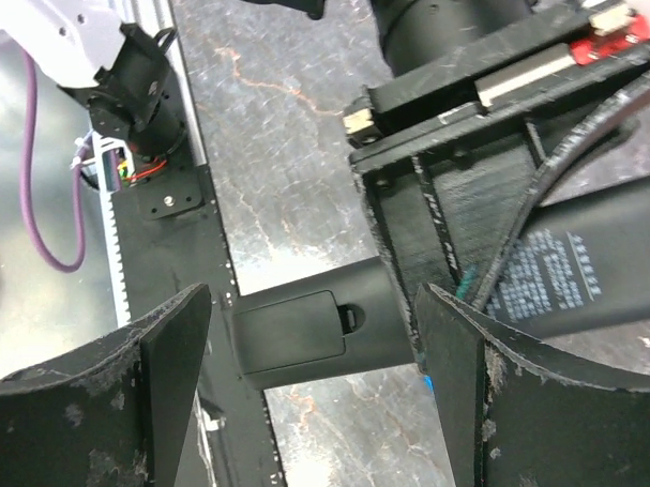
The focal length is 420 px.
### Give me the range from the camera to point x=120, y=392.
Roughly 81 millimetres.

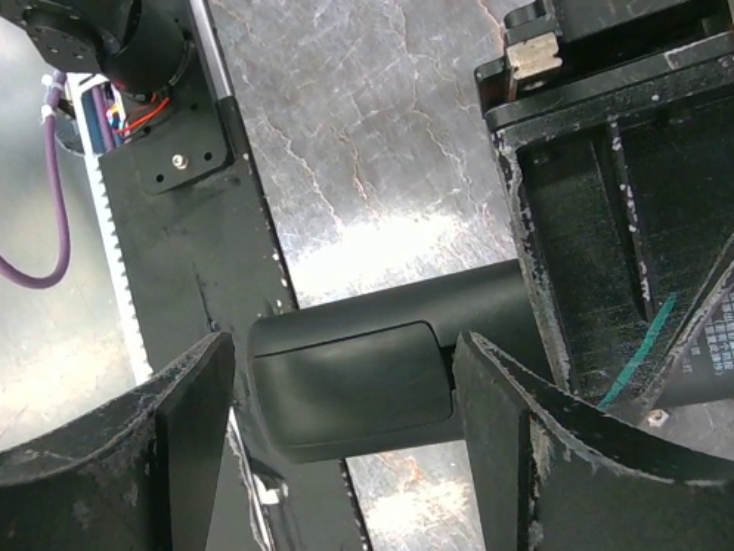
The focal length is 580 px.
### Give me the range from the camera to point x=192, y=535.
Roughly 106 millimetres.

